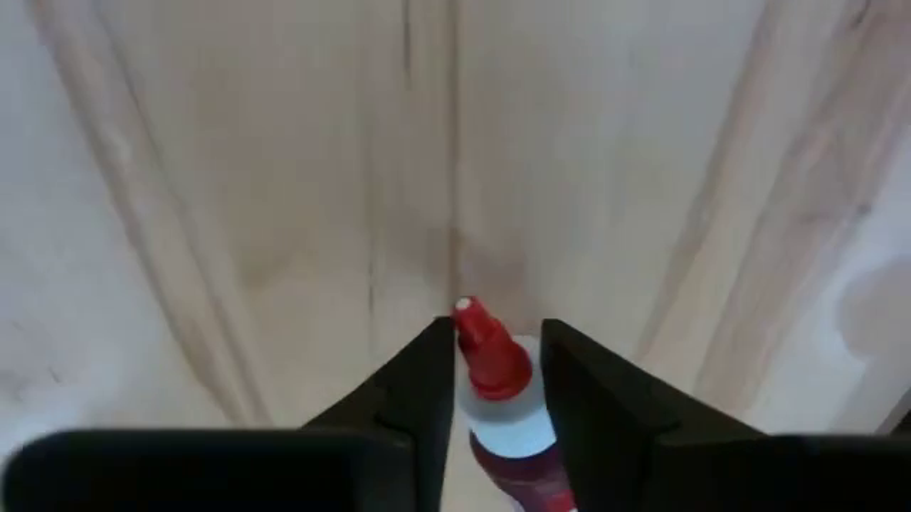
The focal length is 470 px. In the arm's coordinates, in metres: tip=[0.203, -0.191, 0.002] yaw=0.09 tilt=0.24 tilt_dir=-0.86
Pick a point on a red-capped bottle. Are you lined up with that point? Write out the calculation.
Red-capped bottle: at (498, 391)
Spot straight below the gripper: (501, 337)
Error right in the picture ≈ -0.002 m
Error up in the picture ≈ -0.007 m
Picture right, in the arm's axes = (cos(yaw), sin(yaw)) = (cos(0.09), sin(0.09)) = (0.996, 0.090)
Picture up, in the arm's axes = (-sin(yaw), cos(yaw)) = (-0.090, 0.996)
Move = error right * picture right + error up * picture up = -0.002 * (0.996, 0.090) + (-0.007) * (-0.090, 0.996) = (-0.001, -0.007) m
Target = tip + move = (0.203, -0.191) + (-0.001, -0.007) = (0.202, -0.198) m
Length of the move = sqrt((-0.001)^2 + (-0.007)^2) = 0.007 m
Lined up (within 0.02 m)? 0.007 < 0.02, so yes
